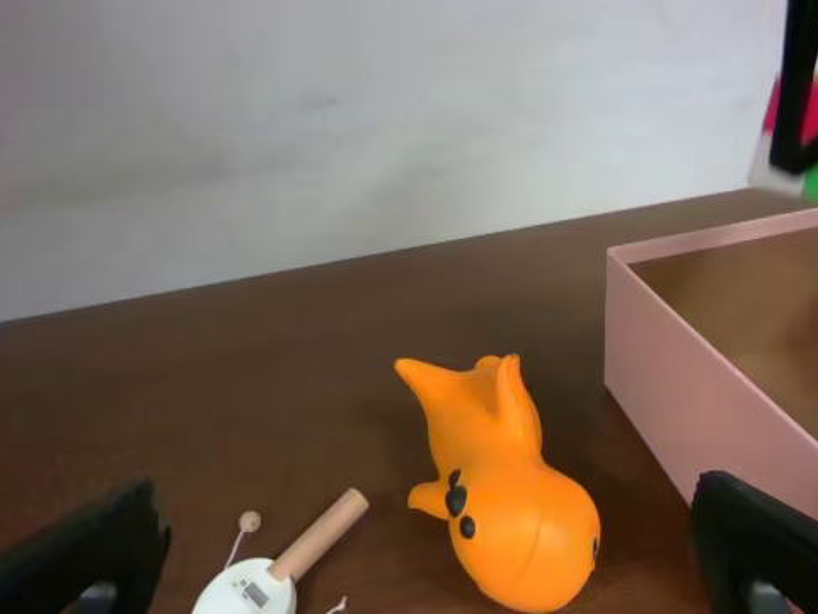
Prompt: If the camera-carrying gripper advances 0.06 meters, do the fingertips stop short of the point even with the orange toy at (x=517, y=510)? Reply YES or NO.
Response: YES

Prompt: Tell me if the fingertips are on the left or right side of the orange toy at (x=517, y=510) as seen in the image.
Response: left

